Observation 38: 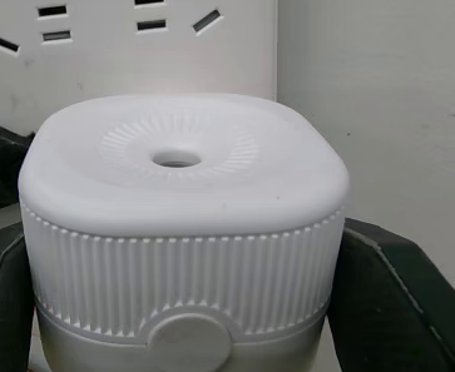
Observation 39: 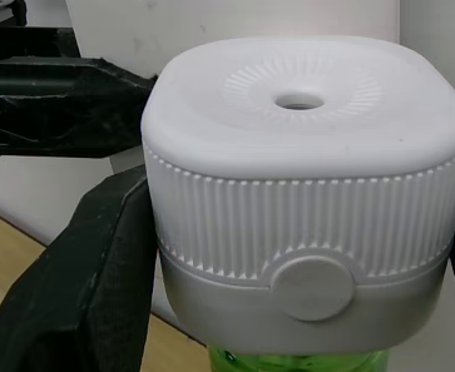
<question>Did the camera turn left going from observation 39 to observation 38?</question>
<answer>no</answer>
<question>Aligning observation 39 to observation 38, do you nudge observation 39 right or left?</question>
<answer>left</answer>
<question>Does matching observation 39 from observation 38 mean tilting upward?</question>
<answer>no</answer>
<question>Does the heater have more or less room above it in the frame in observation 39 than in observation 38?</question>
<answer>less</answer>
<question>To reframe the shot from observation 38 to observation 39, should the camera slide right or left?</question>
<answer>left</answer>
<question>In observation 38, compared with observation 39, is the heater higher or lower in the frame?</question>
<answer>lower</answer>
